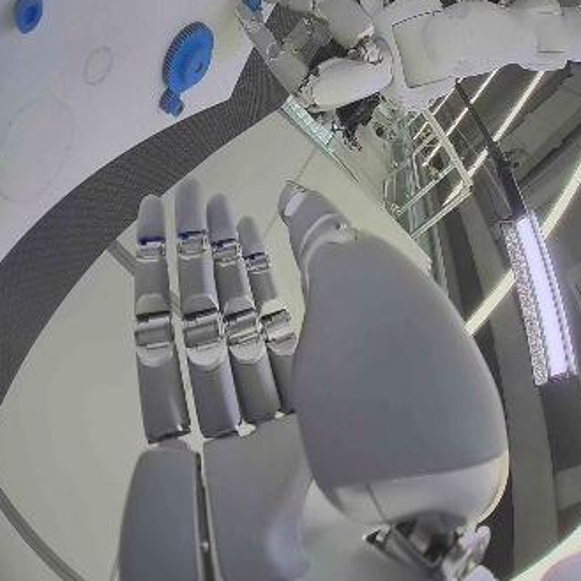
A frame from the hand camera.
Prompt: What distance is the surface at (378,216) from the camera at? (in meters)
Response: about 1.240 m

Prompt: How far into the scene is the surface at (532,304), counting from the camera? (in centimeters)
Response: about 37.8 cm

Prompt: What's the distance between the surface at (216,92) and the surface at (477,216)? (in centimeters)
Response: about 286.6 cm

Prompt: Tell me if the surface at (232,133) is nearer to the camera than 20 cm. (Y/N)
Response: N

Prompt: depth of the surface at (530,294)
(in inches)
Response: about 15.2 in

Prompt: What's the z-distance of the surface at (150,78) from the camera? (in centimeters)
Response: about 16.4 cm

